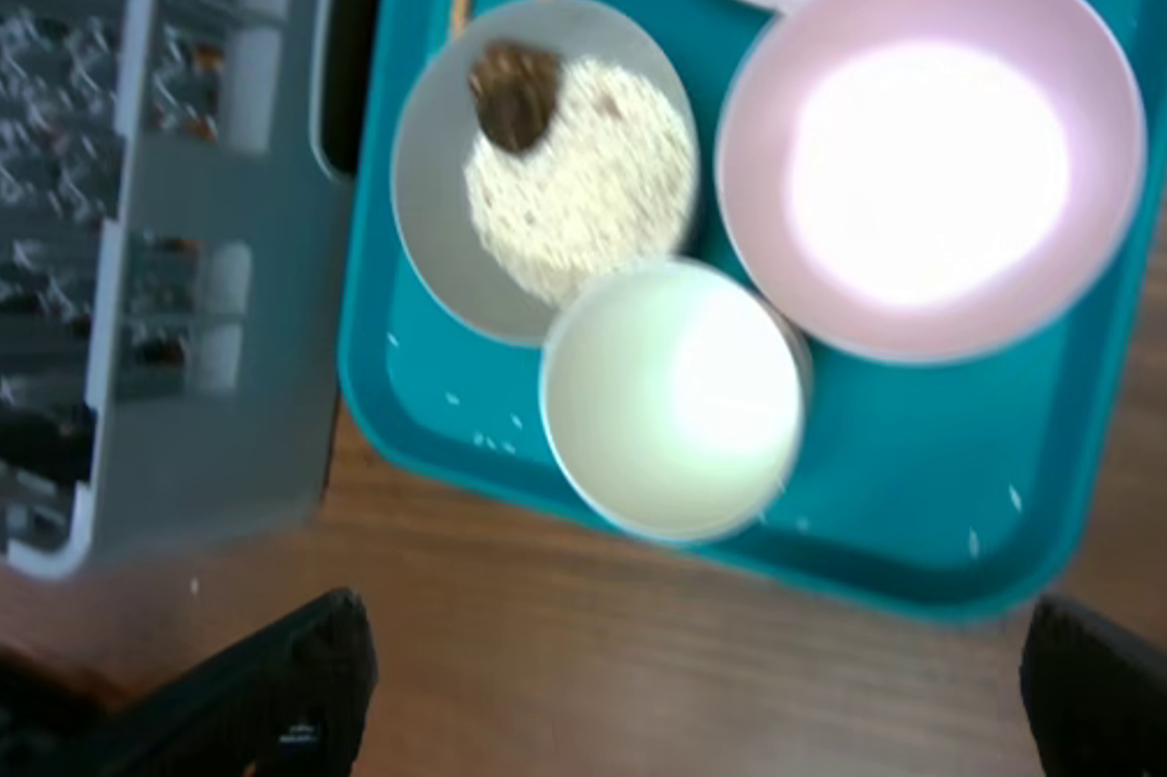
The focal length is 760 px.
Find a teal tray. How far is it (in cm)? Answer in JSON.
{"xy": [924, 520], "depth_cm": 26.9}
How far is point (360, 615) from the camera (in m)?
0.094
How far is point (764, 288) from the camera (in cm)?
23.4
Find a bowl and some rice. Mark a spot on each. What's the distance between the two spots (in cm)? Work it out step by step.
Bowl: pixel (929, 147), depth ≈ 25.3 cm
Rice: pixel (585, 200), depth ≈ 28.8 cm
Offset in the image plane ≈ 12.1 cm
Depth offset = 28.8 - 25.3 = 3.5 cm
Total distance = √(offset in the image plane² + depth offset²) = √(12.1² + 3.5²) = 12.6 cm
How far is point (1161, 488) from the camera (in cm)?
24.7
